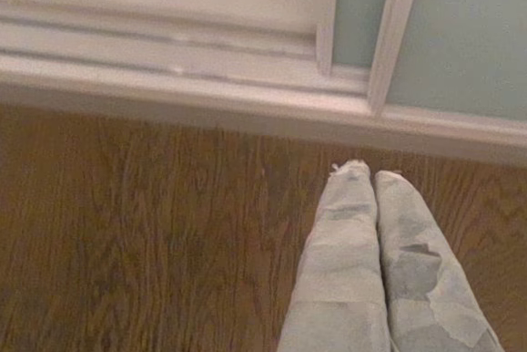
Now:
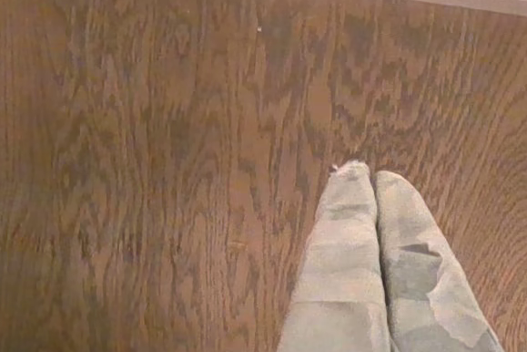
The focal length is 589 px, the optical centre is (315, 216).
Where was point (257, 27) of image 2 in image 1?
[261, 170]
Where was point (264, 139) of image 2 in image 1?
[265, 257]
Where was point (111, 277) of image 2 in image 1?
out of view
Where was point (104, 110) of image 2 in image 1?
[133, 234]
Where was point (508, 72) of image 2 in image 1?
[463, 202]
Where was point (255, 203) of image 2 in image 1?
[256, 311]
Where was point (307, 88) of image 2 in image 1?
[301, 215]
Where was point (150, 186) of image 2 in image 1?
[167, 296]
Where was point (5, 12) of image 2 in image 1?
[61, 159]
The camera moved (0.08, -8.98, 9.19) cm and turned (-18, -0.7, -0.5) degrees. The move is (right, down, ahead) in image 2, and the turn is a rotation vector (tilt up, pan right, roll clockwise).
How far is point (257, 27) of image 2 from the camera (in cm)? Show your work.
In image 1: (261, 170)
Lens distortion: small
With the camera's turn undone = (261, 170) rotated by (18, 0.7, 0.5) degrees = (266, -28)
Parallax in y = -28 − 27 = -55 px
Pixels from centre = -28 − 216 = -244 px
Depth = (focal length × move down − pixels from centre × move ahead) / parallax = (589 × (-8.98) − (-244) × 9.19) / (-55) = (-5289.22 − (-2242.36)) / (-55) = -3046.86 / (-55) = 55.4 cm
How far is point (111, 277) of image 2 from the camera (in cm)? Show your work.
In image 1: out of view, so can't triangulate
Depth ≈ 55.2 cm
